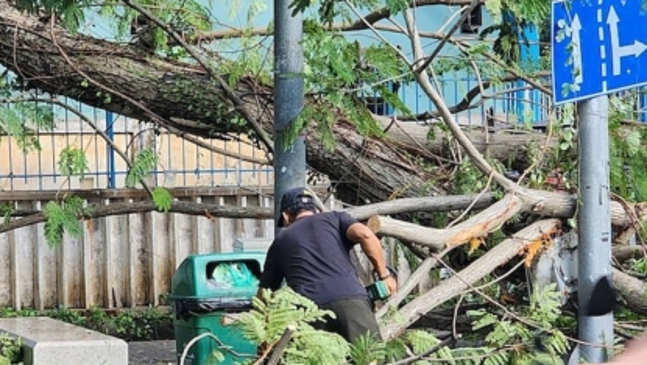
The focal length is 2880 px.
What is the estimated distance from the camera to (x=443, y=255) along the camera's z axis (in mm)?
16997

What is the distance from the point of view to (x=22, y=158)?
89.8ft

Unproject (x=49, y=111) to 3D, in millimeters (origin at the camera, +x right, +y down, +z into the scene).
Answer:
(-2071, -535, 21705)

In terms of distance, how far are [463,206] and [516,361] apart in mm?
4895

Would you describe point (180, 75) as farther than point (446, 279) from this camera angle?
Yes

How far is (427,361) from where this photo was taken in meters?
13.1

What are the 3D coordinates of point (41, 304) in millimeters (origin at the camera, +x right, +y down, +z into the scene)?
(-2727, 1183, 27815)

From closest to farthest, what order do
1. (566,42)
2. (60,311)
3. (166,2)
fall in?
(566,42) → (166,2) → (60,311)

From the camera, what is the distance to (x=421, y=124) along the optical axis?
20734 mm

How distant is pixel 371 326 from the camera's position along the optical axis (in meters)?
15.6

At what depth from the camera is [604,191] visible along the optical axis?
14.1 meters

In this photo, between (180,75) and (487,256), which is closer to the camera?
(487,256)

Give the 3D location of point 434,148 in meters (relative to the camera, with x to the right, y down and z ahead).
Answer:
(0.79, -0.24, 20.49)

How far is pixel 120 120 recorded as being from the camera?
28.5m

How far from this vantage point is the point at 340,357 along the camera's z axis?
12065mm

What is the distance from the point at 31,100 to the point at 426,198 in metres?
4.24

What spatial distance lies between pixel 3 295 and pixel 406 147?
8.03 meters

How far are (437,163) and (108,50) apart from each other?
9.08 ft

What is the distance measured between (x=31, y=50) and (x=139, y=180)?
215 centimetres

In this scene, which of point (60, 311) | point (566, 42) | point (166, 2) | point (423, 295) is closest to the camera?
point (566, 42)

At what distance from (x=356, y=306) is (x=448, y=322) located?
2.61 m

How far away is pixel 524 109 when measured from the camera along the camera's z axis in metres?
20.7

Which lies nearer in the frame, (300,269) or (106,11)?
(300,269)
